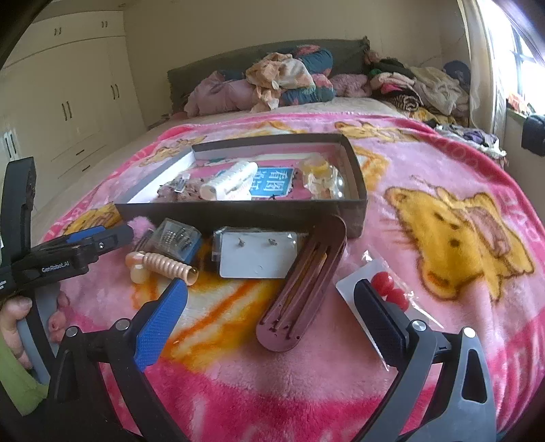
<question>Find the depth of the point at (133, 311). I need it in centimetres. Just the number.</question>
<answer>14.5</answer>
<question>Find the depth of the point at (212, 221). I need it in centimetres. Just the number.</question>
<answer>19.5</answer>
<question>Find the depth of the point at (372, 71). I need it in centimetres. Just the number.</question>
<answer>120.8</answer>
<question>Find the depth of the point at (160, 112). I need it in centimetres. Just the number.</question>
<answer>224.4</answer>
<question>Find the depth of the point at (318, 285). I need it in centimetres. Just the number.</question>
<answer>14.2</answer>
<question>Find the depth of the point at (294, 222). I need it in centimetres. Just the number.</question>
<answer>17.8</answer>
